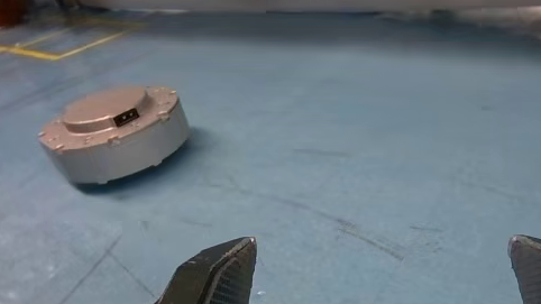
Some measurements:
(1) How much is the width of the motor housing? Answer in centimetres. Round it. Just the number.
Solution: 9
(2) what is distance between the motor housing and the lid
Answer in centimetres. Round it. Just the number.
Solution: 2
